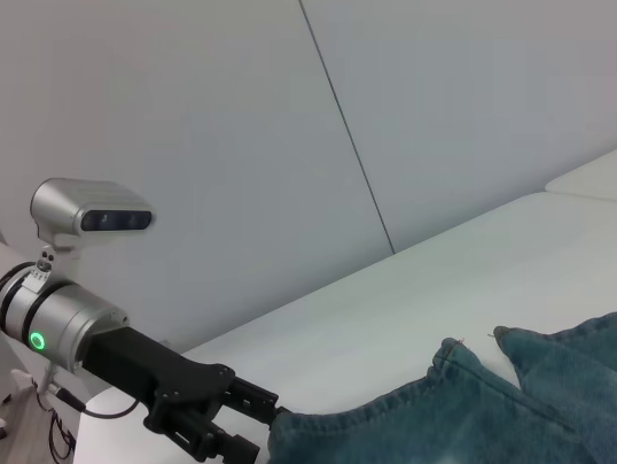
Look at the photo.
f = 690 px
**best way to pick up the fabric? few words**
Pinch it gently by a seamed edge

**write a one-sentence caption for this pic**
A robot arm with a black gripper reaches the edge of a piece of blue denim on a white table.

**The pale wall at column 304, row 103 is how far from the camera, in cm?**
81.0 cm or so.

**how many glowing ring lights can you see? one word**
One

